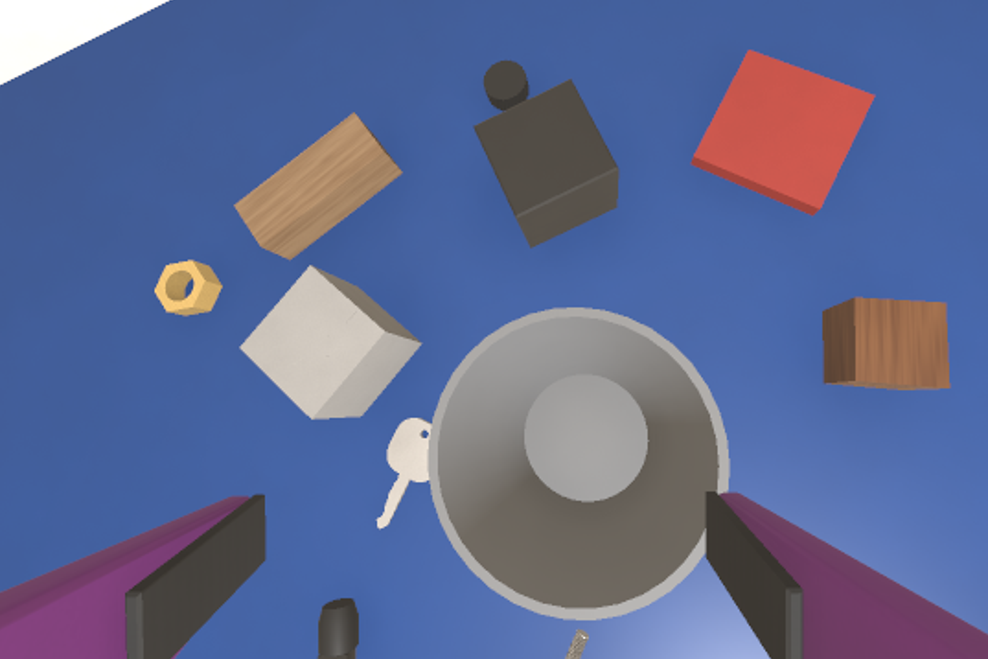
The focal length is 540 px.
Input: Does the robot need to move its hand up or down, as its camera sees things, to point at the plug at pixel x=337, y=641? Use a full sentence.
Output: In image space, the end effector points at the plug at pixel x=337, y=641 after moving down.
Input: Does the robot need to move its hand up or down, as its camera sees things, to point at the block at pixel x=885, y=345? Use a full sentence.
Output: In image space, the end effector points at the block at pixel x=885, y=345 after moving up.
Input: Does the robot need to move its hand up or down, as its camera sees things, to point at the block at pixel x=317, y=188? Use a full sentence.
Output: In image space, the end effector points at the block at pixel x=317, y=188 after moving up.
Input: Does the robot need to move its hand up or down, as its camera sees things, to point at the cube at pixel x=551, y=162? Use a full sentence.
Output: In image space, the end effector points at the cube at pixel x=551, y=162 after moving up.
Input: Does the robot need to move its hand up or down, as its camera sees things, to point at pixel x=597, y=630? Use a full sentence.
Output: In image space, the end effector points at pixel x=597, y=630 after moving down.
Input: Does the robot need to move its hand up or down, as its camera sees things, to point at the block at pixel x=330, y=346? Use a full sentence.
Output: In image space, the end effector points at the block at pixel x=330, y=346 after moving up.
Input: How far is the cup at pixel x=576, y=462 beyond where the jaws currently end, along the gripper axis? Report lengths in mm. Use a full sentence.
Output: The remaining forward travel before the fingers are even with the cup at pixel x=576, y=462 is 137 millimetres.
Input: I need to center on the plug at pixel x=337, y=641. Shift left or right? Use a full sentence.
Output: Horizontally, the plug at pixel x=337, y=641 is offset from the gripper to the left.
